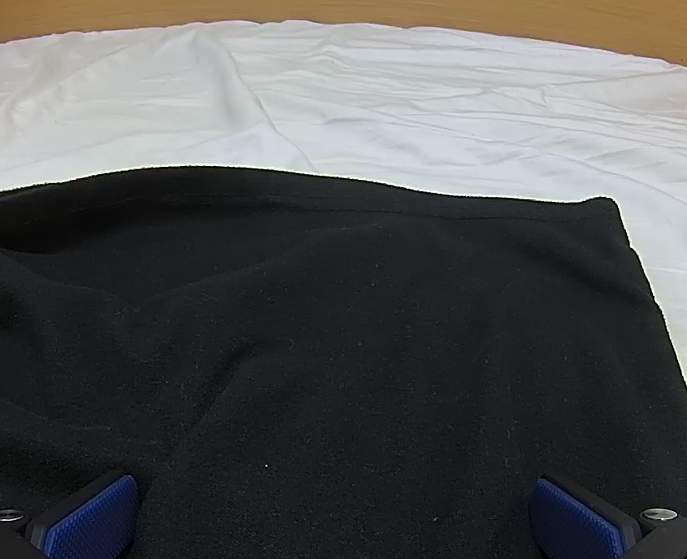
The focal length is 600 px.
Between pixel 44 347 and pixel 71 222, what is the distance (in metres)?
0.062

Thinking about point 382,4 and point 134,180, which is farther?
point 382,4

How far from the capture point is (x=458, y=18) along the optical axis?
56.3cm

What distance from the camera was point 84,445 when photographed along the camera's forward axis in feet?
0.441

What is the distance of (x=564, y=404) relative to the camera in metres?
0.150

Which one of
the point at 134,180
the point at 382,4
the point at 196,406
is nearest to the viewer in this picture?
the point at 196,406

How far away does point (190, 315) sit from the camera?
173mm

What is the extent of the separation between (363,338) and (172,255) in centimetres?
7.6

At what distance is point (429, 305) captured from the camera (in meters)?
0.183

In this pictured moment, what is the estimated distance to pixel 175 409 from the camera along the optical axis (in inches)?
5.75

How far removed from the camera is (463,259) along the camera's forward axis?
20.4cm

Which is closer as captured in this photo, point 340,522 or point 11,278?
point 340,522

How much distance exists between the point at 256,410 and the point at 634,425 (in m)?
0.096

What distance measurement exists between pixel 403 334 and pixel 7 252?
14.6cm

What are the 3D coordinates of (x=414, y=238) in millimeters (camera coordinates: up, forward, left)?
(15, 210, -25)

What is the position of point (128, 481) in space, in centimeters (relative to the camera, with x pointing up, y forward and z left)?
(-4.2, 11.8, 4.6)

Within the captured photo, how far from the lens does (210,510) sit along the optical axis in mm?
120

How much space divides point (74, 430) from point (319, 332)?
7.3cm

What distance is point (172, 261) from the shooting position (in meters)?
0.199

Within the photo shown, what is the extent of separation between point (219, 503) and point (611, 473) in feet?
0.291

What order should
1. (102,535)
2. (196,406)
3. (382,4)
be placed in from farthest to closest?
1. (382,4)
2. (196,406)
3. (102,535)

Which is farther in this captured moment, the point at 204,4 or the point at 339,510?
the point at 204,4

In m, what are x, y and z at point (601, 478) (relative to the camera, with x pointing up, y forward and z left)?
(-0.044, 0.123, -0.059)
